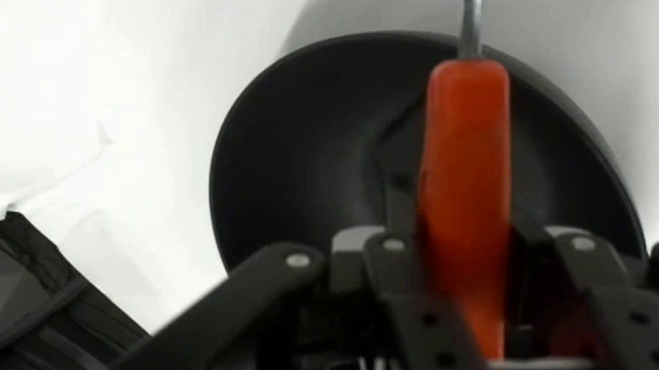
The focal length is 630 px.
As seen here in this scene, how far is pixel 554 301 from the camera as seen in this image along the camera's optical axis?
0.123 meters

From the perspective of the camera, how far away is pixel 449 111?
0.481ft

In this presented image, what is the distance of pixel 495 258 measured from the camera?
0.143 meters

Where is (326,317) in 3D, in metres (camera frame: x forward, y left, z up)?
(0.123, 0.001, -0.026)

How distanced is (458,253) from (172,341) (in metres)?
0.070

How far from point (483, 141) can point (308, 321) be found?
5.9 cm

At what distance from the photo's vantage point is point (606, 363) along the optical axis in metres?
0.093

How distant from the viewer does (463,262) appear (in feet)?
0.469

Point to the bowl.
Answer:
(313, 152)

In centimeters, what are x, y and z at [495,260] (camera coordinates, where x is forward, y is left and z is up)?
(14.3, -3.8, -1.7)

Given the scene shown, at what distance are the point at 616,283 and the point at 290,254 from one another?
2.42 inches

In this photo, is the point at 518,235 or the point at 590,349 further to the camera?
the point at 518,235

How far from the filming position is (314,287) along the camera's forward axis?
0.121 metres

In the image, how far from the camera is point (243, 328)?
0.103 metres

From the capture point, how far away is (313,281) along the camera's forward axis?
120 mm

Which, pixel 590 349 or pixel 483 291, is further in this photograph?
pixel 483 291

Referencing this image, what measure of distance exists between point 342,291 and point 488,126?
0.054 meters
